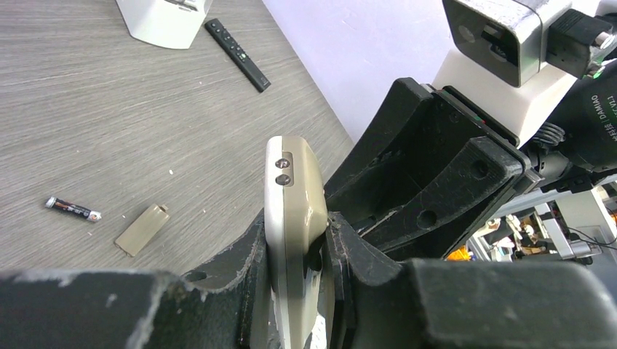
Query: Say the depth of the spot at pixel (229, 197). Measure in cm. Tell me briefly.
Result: The spot at pixel (229, 197) sits 43 cm from the camera.
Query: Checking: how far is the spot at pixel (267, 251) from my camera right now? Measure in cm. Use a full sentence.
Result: The spot at pixel (267, 251) lies at roughly 10 cm from the camera.
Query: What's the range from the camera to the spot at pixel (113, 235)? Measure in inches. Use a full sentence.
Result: The spot at pixel (113, 235) has a depth from the camera of 12 in.
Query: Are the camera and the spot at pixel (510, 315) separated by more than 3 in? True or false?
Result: false
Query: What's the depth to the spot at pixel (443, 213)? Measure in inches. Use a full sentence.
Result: In camera coordinates, the spot at pixel (443, 213) has a depth of 6 in.
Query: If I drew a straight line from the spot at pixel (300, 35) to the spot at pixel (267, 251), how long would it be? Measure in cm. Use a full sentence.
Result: A string stretched from the spot at pixel (300, 35) to the spot at pixel (267, 251) would measure 80 cm.
